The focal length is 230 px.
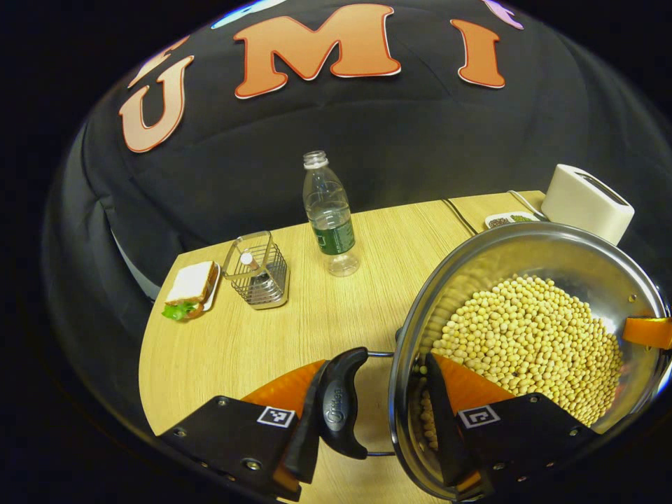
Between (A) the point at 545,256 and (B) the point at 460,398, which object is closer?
(B) the point at 460,398

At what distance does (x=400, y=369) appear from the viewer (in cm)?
9.6

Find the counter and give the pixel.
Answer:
[255,343]

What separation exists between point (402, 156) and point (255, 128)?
1.074ft

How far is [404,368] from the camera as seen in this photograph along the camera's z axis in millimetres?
96

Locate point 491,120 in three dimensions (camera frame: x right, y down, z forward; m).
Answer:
(0.342, -0.358, 0.339)

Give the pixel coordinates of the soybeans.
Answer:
[528, 343]

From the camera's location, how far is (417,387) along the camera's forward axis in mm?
107

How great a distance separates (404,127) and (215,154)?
416mm

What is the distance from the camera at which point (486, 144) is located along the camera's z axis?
39.2cm

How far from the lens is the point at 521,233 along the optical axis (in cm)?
13.0

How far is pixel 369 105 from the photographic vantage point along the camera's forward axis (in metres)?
0.348

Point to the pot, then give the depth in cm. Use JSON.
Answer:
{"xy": [535, 280], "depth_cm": 14.2}

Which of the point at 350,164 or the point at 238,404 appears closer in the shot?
the point at 238,404

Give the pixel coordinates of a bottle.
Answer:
(327, 213)

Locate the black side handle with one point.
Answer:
[339,402]

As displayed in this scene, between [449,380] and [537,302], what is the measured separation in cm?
12.4

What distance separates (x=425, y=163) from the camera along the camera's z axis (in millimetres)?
453

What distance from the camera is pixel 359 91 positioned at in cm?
32.3

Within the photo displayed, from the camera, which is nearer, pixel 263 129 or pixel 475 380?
pixel 475 380

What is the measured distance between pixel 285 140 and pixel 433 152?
329 millimetres

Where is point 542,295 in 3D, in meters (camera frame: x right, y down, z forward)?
(0.175, 0.043, 0.128)
